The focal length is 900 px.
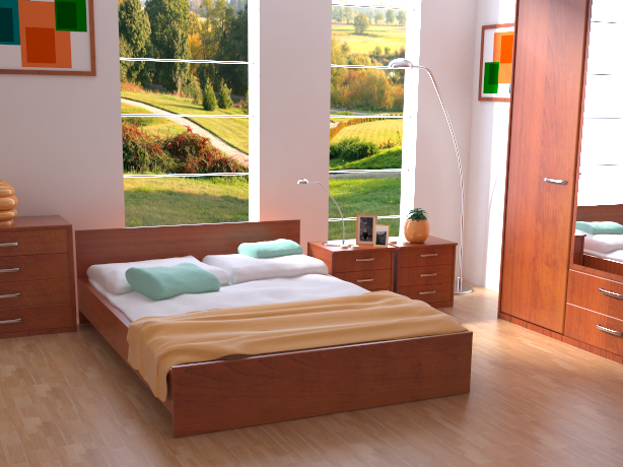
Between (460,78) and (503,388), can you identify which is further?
(460,78)

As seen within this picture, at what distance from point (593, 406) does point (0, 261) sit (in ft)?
10.5

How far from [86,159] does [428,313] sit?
2.38 meters

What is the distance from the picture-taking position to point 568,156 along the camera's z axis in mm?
4975

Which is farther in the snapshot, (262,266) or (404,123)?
(404,123)

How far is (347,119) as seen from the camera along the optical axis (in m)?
8.20

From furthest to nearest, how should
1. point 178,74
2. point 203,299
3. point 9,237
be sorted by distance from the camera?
point 178,74, point 9,237, point 203,299

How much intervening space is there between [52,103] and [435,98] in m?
2.64

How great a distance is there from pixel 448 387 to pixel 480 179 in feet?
8.89

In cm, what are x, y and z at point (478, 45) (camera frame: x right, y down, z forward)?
(119, -134, 648)

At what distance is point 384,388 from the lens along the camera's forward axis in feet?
13.0

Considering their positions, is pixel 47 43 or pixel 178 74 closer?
pixel 47 43

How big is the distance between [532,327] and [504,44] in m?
2.04

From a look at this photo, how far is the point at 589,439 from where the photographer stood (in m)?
3.61

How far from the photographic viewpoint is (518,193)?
5388 mm

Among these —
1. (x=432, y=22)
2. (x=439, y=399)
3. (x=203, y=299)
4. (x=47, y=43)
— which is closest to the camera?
(x=439, y=399)

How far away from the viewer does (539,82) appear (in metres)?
5.18

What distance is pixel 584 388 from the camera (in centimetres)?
426

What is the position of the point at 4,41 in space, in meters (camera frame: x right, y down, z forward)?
(-1.73, -1.08, 5.20)

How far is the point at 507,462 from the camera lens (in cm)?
337

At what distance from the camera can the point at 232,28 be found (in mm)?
7866

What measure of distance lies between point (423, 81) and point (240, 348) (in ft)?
10.7

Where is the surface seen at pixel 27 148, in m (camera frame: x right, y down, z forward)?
(-1.65, -0.49, 5.33)
